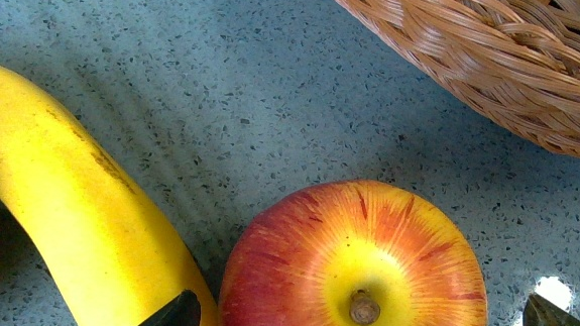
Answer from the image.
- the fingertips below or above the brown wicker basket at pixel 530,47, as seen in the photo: below
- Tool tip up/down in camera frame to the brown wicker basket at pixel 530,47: up
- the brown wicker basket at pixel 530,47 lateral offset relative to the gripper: 58mm to the right
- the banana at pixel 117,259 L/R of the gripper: left
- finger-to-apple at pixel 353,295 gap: 3mm
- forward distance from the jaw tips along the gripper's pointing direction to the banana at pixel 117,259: 18mm
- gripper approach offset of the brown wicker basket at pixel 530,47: 62mm
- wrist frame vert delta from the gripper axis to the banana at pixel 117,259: 1mm up
